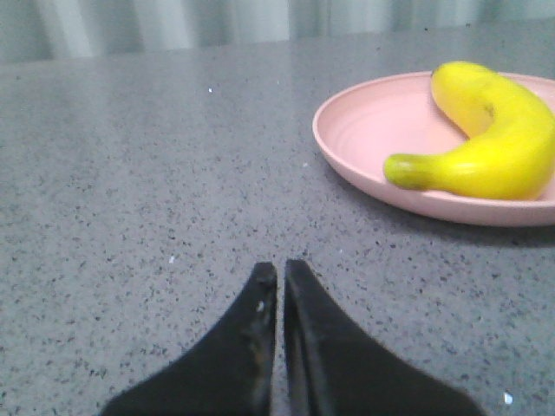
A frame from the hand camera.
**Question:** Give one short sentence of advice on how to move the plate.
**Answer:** Keep it level so the banana doesn't slide off.

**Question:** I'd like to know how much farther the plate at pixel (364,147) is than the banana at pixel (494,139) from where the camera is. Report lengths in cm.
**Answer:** by 8.6 cm

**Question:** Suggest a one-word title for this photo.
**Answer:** Banana

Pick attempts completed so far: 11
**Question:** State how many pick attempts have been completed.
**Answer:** 11 pick attempts

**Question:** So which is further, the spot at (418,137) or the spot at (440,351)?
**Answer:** The spot at (418,137) sits farther back.

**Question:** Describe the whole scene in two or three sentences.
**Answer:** A yellow banana lies on a pink plate at the right side of a speckled grey surface. The rest of the surface is mostly clear, and the dark fingers of a gripper reach in from the bottom edge.

